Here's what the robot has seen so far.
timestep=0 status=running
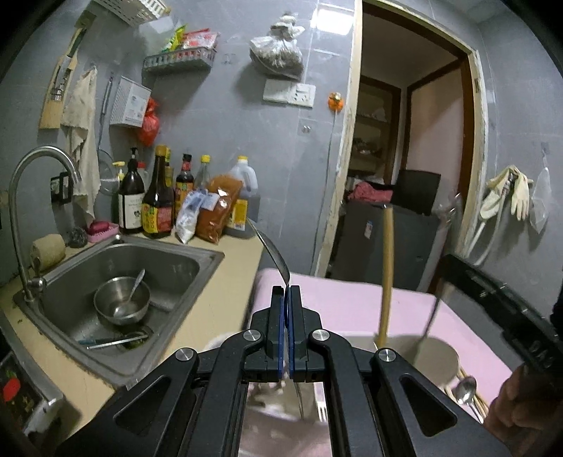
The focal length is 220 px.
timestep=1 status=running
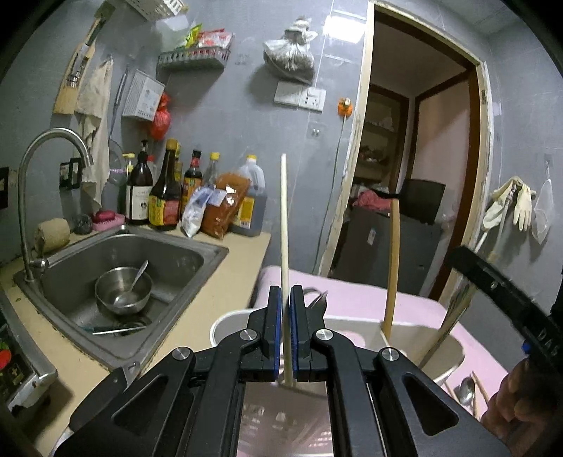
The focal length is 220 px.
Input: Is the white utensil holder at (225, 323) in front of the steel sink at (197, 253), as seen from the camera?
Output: yes
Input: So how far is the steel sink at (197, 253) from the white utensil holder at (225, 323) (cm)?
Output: 40.6 centimetres
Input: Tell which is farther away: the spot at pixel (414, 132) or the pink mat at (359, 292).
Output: the spot at pixel (414, 132)
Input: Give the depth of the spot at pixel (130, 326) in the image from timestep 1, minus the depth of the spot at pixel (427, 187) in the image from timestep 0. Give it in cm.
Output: -79.3 centimetres
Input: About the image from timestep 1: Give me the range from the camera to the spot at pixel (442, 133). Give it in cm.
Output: 116.6 centimetres
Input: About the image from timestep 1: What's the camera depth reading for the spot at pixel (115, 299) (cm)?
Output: 41.6 centimetres
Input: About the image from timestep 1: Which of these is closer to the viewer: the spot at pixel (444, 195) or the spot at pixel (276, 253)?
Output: the spot at pixel (276, 253)
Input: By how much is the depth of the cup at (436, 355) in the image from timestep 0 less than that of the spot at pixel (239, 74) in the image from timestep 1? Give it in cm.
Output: 47.7 centimetres
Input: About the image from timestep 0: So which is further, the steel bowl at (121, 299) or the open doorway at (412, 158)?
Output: the open doorway
